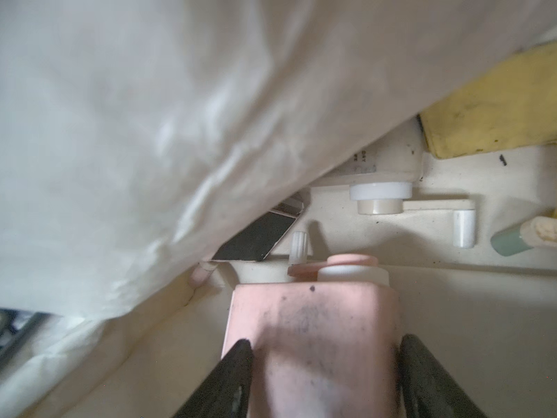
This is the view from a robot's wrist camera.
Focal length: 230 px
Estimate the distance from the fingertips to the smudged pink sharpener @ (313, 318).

Distance is 16 millimetres.

